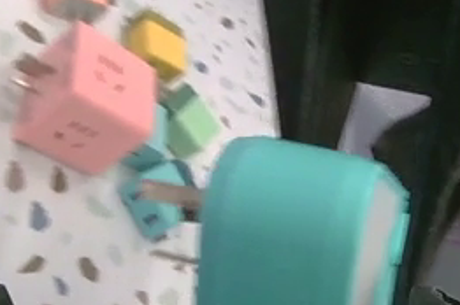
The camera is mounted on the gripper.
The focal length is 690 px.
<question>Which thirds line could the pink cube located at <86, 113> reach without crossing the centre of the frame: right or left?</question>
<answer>Left</answer>
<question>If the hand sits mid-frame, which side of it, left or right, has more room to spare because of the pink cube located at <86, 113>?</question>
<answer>Right</answer>
